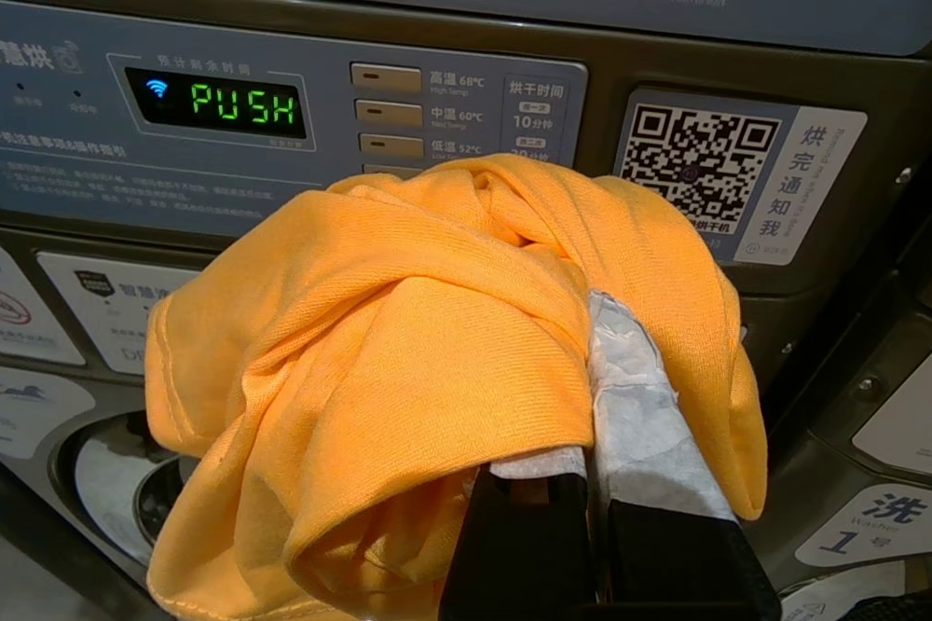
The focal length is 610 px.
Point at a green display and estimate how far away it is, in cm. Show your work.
Location: (218, 103)
Edge pixels: (134, 94), (303, 112)
Span in the image = √((303 − 134)² + (112 − 94)²) = 170 px
Actual span ≈ 6.9 cm
Depth = focal length × actual span / span in the image = 610 × 6.9 / 170 = 24.8 cm
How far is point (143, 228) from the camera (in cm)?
30.2
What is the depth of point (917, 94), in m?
0.244
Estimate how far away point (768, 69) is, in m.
0.233
